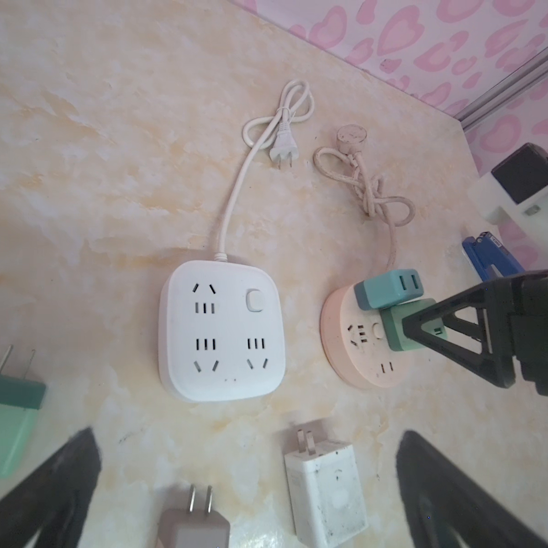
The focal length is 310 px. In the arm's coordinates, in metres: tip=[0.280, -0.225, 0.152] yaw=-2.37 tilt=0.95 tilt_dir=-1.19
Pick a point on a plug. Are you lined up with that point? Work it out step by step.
Plug: pixel (285, 149)
Where the gripper would land if lowered vertically: (143, 427)
Offset right in the image: about 0.115 m
Offset up in the image: about 0.256 m
Image right, in the arm's axes = (cos(yaw), sin(yaw)) = (cos(-2.37), sin(-2.37)) = (-0.717, -0.697)
Image up, in the arm's axes = (-sin(yaw), cos(yaw)) = (0.697, -0.717)
Move = offset right * image right + offset up * image up = 0.115 * (-0.717, -0.697) + 0.256 * (0.697, -0.717) = (0.096, -0.264) m
Target = tip + move = (0.280, -0.225) + (0.096, -0.264) = (0.376, -0.489) m
Length of the move = sqrt(0.096^2 + (-0.264)^2) = 0.281 m
Lined up (within 0.02 m)? 0.281 >= 0.02, so no
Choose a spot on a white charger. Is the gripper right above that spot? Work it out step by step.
White charger: pixel (327, 499)
Where the gripper would land if lowered vertically: (143, 427)
Offset right in the image: about 0.133 m
Offset up in the image: about -0.048 m
Image right, in the arm's axes = (cos(yaw), sin(yaw)) = (cos(-2.37), sin(-2.37)) = (-0.717, -0.697)
Image up, in the arm's axes = (-sin(yaw), cos(yaw)) = (0.697, -0.717)
Move = offset right * image right + offset up * image up = 0.133 * (-0.717, -0.697) + (-0.048) * (0.697, -0.717) = (-0.129, -0.058) m
Target = tip + move = (0.280, -0.225) + (-0.129, -0.058) = (0.151, -0.283) m
Length of the move = sqrt((-0.129)^2 + (-0.058)^2) = 0.141 m
Lined up (within 0.02 m)? 0.141 >= 0.02, so no
